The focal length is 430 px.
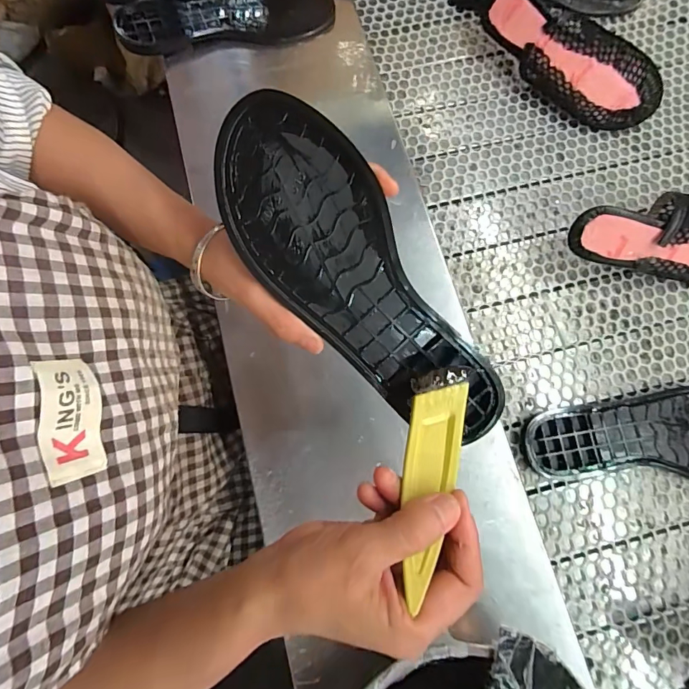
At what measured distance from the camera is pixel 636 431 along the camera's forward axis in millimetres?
433

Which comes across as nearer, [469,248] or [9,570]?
[9,570]

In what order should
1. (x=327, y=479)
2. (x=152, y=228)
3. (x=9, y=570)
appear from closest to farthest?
(x=9, y=570) → (x=152, y=228) → (x=327, y=479)

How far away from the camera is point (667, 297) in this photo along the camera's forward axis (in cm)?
46.8

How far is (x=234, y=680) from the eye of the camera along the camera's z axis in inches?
49.55

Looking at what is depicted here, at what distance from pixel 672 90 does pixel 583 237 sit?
304mm

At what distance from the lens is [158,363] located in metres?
0.309

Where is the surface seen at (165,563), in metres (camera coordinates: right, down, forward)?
(-0.160, 0.194, 0.404)

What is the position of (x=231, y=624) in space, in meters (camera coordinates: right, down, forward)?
(-0.061, 0.151, 0.248)

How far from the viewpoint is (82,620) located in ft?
0.731

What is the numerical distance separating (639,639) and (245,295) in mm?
482

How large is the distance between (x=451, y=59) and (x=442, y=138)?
0.396 feet

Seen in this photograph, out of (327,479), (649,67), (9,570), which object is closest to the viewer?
(9,570)

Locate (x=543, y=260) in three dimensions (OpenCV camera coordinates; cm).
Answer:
(22.7, -9.8, 47.2)

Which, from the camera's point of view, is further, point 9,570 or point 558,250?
point 558,250

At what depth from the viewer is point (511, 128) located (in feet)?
1.672

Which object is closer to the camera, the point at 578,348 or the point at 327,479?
the point at 327,479

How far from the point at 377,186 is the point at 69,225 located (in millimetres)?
184

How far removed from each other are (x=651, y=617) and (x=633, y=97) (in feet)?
1.823

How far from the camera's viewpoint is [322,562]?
230mm

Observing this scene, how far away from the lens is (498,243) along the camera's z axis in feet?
1.578

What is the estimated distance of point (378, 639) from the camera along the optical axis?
0.742 ft

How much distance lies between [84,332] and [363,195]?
18.0 centimetres
